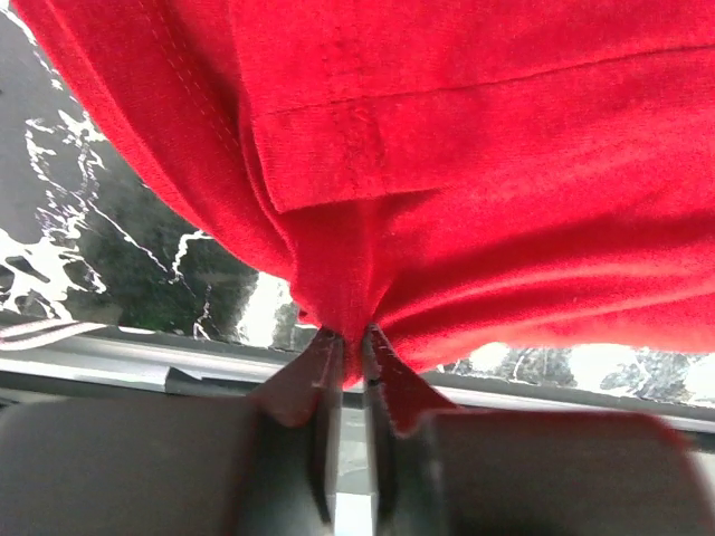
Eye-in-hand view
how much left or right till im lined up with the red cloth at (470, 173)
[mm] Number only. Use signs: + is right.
32

